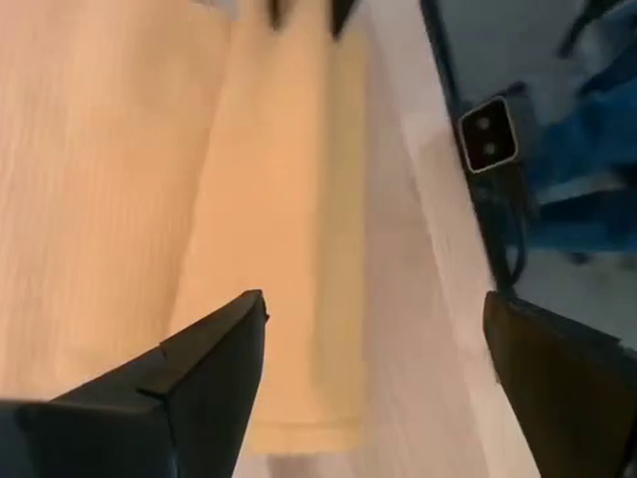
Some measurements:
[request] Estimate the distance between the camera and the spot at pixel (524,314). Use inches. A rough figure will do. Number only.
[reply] 4
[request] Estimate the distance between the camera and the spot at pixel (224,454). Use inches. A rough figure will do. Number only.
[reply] 3
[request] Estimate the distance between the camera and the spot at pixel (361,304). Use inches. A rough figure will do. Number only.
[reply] 10
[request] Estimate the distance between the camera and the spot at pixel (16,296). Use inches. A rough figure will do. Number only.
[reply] 8
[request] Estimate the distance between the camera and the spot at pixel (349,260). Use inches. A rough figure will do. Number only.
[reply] 11
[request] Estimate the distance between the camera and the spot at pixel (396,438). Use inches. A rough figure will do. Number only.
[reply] 10
